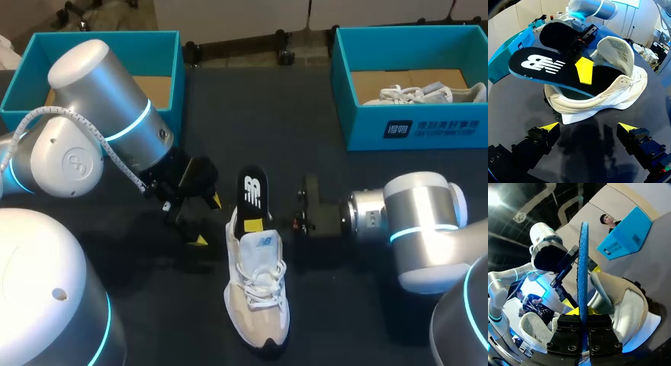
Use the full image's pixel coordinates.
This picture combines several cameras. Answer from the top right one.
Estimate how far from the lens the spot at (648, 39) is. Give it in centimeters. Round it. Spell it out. One hundred forty centimetres.
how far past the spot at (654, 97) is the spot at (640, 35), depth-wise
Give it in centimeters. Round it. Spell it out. One hundred twenty-three centimetres.
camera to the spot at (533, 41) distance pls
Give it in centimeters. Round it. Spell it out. Forty-six centimetres.
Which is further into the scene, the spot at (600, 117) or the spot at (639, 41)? The spot at (639, 41).
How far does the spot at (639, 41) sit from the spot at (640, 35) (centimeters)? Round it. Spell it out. Twenty-one centimetres.
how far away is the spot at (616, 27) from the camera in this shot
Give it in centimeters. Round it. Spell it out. One hundred forty-six centimetres.
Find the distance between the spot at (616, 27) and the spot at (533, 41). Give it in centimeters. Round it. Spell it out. Two hundred nine centimetres.
